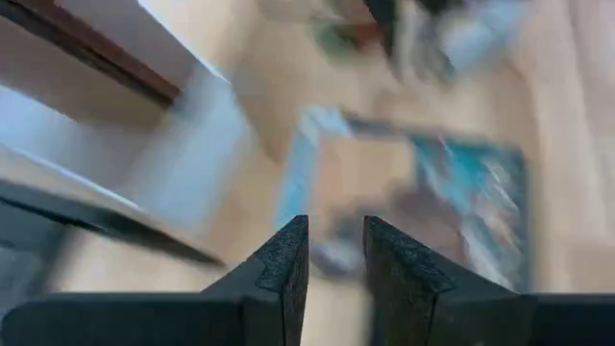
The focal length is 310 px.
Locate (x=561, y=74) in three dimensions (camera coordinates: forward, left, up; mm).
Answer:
(379, -310, 125)

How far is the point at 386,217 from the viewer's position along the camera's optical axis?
310 millimetres

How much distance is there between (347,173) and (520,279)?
194mm

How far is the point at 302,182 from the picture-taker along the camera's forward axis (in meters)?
0.369

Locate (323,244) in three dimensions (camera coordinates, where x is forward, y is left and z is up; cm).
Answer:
(33.6, -1.4, -7.4)

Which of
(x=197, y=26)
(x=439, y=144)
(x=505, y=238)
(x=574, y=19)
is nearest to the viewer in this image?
(x=505, y=238)

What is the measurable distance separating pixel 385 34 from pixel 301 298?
10.67 inches

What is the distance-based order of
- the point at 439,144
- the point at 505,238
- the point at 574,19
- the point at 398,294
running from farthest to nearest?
the point at 574,19
the point at 439,144
the point at 505,238
the point at 398,294

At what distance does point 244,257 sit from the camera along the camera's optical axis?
34.3 centimetres

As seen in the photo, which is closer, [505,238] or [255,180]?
[505,238]

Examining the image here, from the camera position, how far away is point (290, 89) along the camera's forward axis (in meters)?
0.429

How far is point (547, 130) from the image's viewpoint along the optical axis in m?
0.352

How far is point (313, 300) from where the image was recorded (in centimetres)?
31.5

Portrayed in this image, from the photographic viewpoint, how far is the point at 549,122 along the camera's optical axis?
0.356 metres

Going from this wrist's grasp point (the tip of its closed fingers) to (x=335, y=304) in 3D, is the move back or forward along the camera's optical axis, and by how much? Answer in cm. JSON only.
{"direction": "forward", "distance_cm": 20.1}

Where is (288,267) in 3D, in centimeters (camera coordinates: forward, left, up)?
(6.8, 0.5, -2.0)

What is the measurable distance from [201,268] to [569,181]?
40.8 centimetres

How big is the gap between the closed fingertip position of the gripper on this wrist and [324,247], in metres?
0.233

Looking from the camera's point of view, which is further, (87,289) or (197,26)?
(197,26)

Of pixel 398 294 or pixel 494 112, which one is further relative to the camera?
pixel 494 112

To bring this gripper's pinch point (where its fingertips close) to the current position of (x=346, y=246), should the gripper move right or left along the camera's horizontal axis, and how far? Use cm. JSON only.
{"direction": "right", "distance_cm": 2.9}

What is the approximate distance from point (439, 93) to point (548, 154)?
13.8 centimetres

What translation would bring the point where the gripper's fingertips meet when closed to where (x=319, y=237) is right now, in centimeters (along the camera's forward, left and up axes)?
(23.0, 0.0, -4.8)

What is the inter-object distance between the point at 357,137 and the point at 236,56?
0.232m

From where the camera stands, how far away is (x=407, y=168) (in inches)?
12.99

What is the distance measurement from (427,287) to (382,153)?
12.53 inches

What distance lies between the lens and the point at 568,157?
1.104ft
